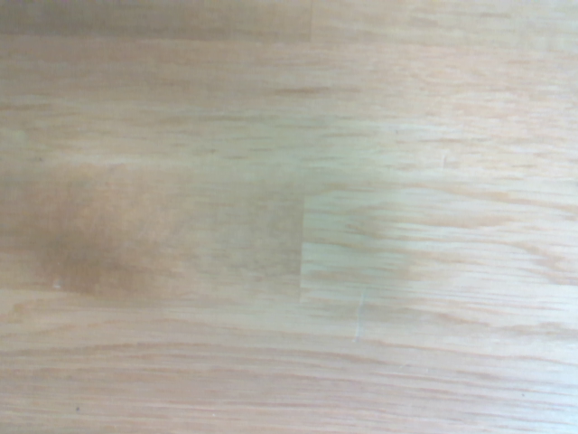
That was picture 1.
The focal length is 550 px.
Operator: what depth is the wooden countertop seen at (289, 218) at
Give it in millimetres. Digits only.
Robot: 221
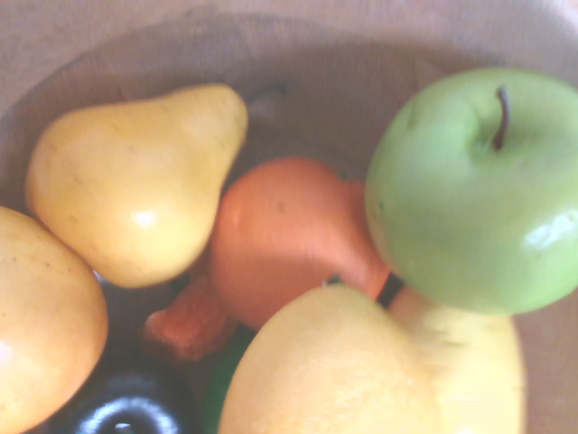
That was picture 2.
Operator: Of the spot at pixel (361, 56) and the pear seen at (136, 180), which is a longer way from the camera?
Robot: spot at pixel (361, 56)
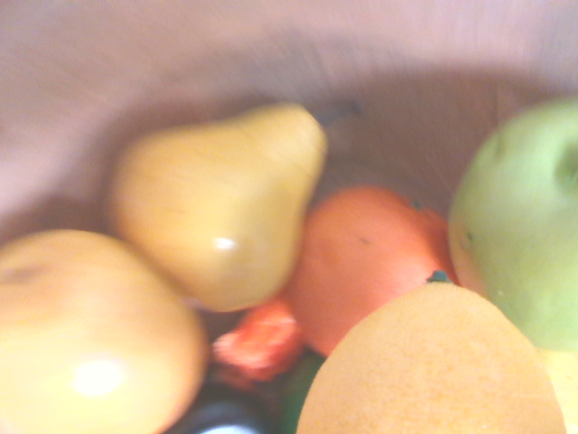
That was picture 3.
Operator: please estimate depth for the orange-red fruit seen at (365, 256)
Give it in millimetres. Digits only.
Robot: 212
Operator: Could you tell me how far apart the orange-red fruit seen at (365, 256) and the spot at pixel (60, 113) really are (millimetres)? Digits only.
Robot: 132
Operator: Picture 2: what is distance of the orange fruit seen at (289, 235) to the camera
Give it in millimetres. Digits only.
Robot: 203
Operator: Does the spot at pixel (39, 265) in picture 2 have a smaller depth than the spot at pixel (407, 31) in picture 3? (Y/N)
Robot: Y.
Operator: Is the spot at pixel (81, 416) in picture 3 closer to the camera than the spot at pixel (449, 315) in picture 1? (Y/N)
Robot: Y.
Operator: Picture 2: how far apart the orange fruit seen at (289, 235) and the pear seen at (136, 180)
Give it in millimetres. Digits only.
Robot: 58
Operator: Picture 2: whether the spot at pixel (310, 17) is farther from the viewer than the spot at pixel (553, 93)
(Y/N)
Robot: Y.
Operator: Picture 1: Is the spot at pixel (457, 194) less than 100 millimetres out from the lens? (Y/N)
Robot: N.
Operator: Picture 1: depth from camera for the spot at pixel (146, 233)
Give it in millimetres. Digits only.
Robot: 223
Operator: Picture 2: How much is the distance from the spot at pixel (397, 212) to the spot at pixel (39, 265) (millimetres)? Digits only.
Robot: 118
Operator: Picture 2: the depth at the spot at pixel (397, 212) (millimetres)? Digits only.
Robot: 183
